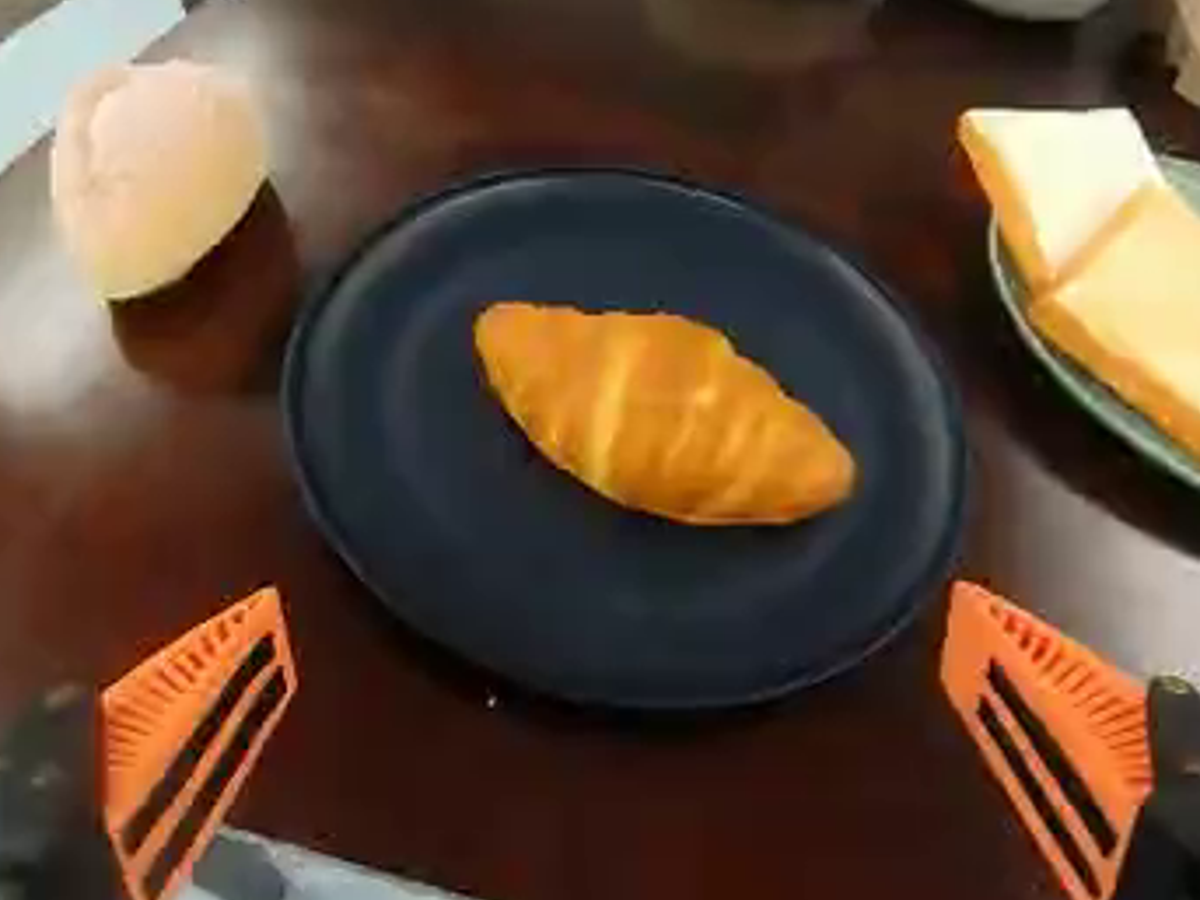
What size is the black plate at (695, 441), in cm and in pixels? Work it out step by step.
Physical size ≈ 24.3 cm
Edges: (292, 441), (960, 441)
Apparent size = 960 - 292 = 668 px
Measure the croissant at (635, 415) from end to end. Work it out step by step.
Physical size ≈ 11.3 cm
Edges: (502, 403), (830, 433)
Apparent size = √((830 - 502)² + (433 - 403)²) = 329 px
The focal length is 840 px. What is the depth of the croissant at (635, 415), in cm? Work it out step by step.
Distance from the camera = focal length · physical size / apparent size = 840 · 11.3 / 329 = 28.9 cm
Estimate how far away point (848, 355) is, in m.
0.352
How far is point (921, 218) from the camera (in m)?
0.430
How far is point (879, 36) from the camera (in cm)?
53.9
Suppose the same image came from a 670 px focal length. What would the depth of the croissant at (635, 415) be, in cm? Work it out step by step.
Distance from the camera = focal length · physical size / apparent size = 670 · 11.3 / 329 = 23.0 cm
